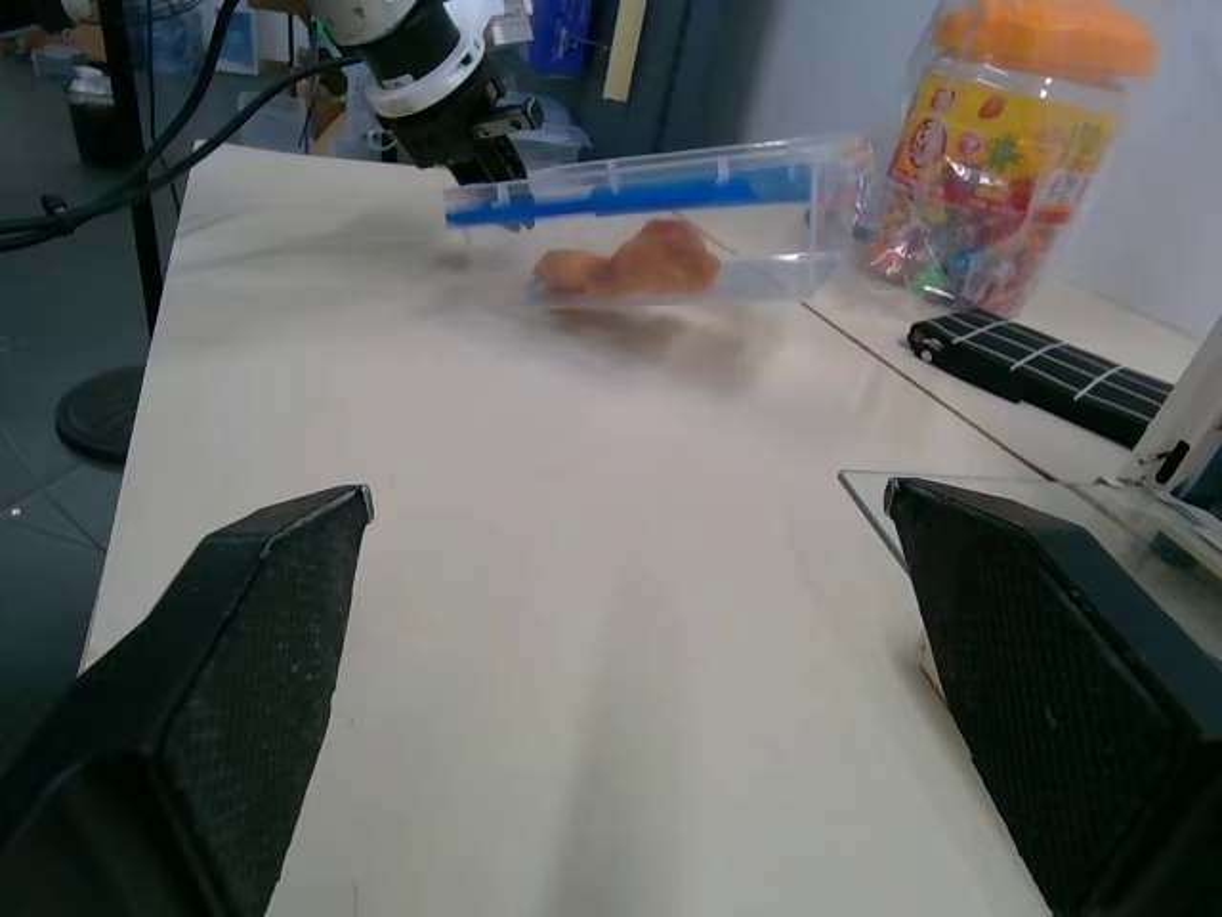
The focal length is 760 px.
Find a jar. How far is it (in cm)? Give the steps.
Pixel: (1001, 134)
Edge pixels: (907, 103), (1095, 177)
Size in the image = √((1095 − 907)² + (177 − 103)²) = 202 px
Actual size ≈ 14.5 cm
Distance = focal length × actual size / size in the image = 760 × 14.5 / 202 = 54.6 cm
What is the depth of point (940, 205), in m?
0.544
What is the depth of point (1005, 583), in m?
0.075
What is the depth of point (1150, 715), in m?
0.057
